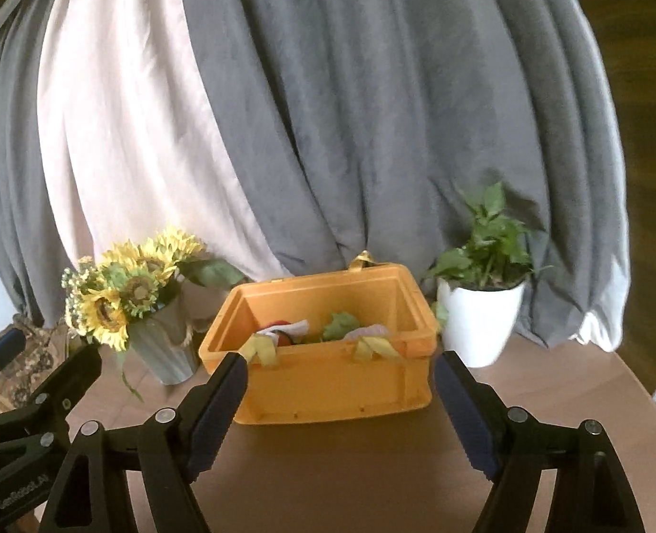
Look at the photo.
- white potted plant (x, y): (481, 310)
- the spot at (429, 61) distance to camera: 15 inches
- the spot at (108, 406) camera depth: 16 inches
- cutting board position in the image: no cutting board in this image
